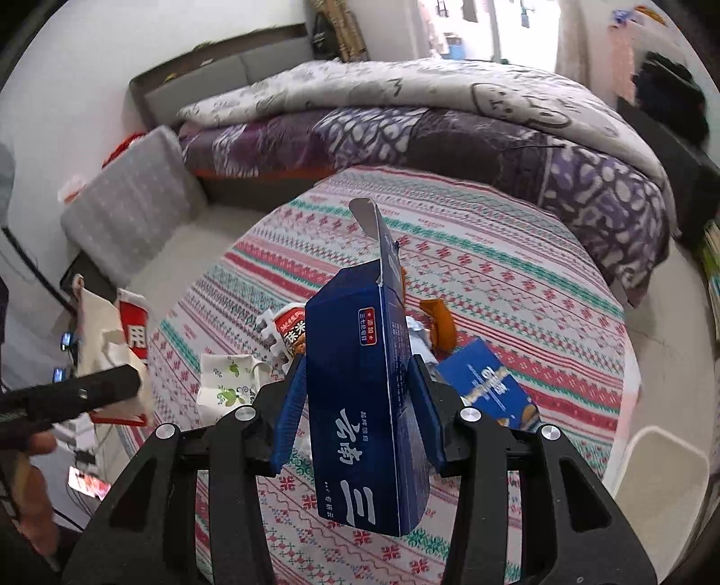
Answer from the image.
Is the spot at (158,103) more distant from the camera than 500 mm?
Yes
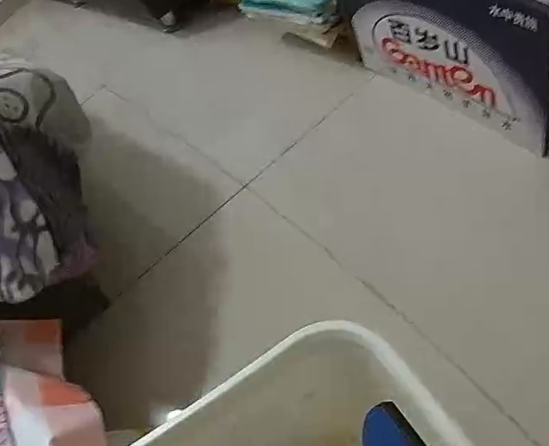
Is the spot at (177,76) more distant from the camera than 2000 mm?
No
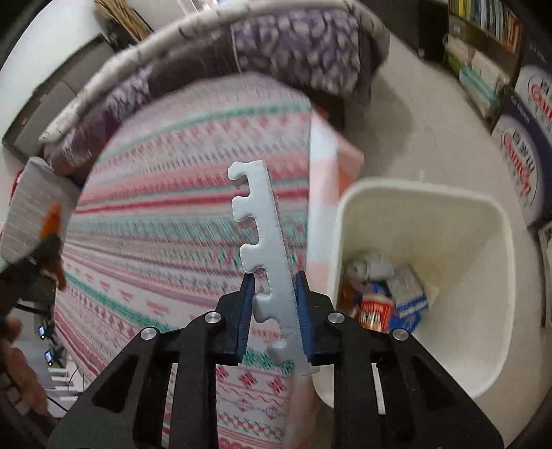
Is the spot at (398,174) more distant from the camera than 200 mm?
Yes
